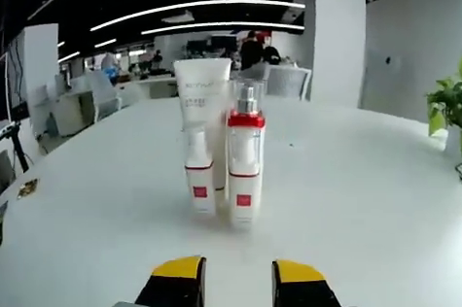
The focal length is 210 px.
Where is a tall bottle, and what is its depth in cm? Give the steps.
Position in the image: (246, 119)
Endpoints: (229, 153), (263, 153)
Apparent size = 263 - 229 = 34 px
Real size ≈ 3.2 cm
Distance from the camera = focal length × real size / apparent size = 210 × 3.2 / 34 = 19.8 cm
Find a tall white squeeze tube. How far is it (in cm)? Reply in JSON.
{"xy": [202, 78], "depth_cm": 19.1}
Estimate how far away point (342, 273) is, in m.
0.176
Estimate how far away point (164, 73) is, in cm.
281.7
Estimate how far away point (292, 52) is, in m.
5.204
